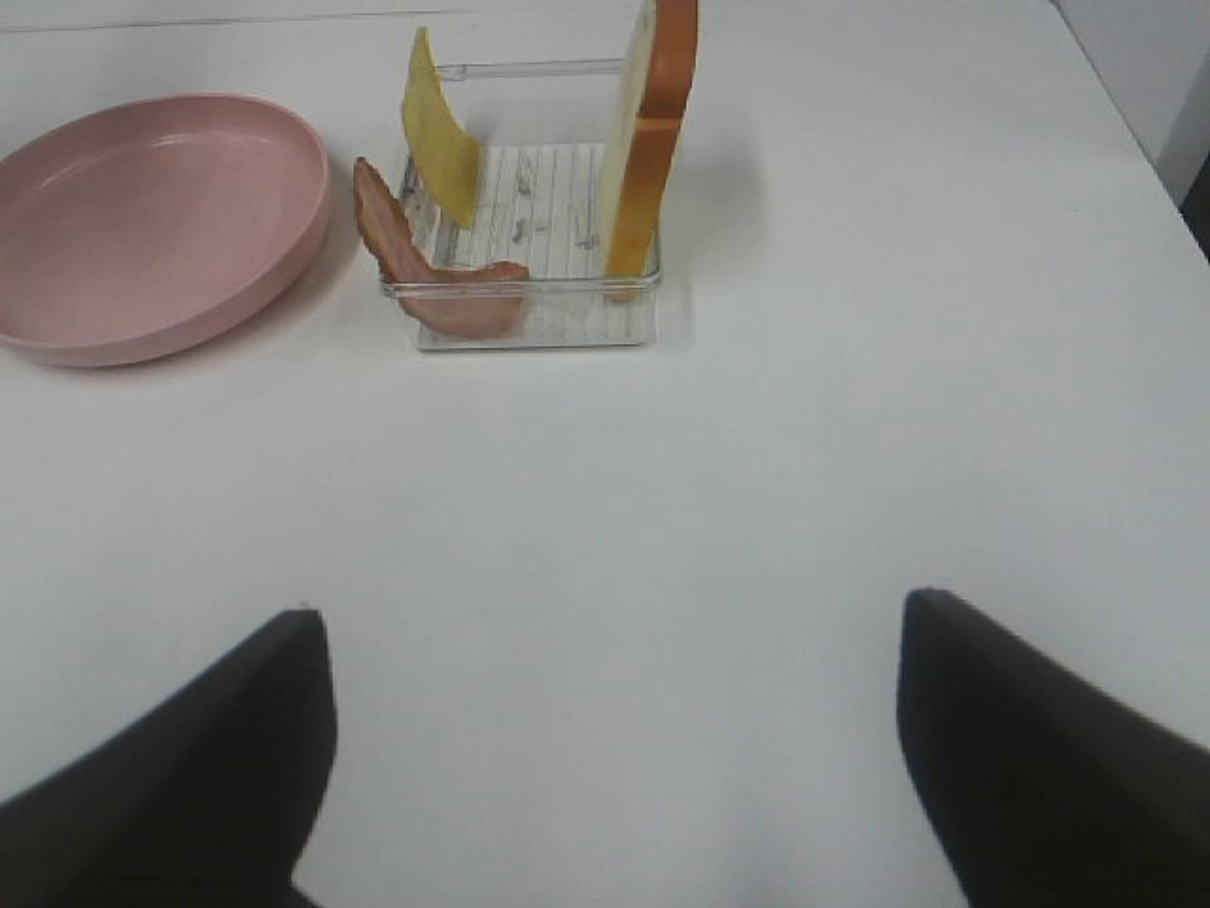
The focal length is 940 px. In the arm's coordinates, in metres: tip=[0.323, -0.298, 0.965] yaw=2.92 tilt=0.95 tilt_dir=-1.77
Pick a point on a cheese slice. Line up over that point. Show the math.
Cheese slice: pixel (656, 70)
Going straight down, the gripper lands at: (606, 904)
Offset right in the picture ≈ 0.023 m
Offset up in the picture ≈ 0.310 m
Picture right, in the arm's axes = (cos(yaw), sin(yaw)) = (cos(2.92), sin(2.92)) = (-0.976, 0.220)
Picture up, in the arm's axes = (-sin(yaw), cos(yaw)) = (-0.220, -0.976)
Move = offset right · picture right + offset up · picture up = 0.023 · (-0.976, 0.220) + 0.310 · (-0.220, -0.976) = (-0.091, -0.297) m
New position = tip + move = (0.323, -0.298) + (-0.091, -0.297) = (0.232, -0.595) m
Length of the move = √((-0.091)² + (-0.297)²) = 0.311 m
Lined up to begin with (within 0.02 m)? 0.311 ≥ 0.02, so no
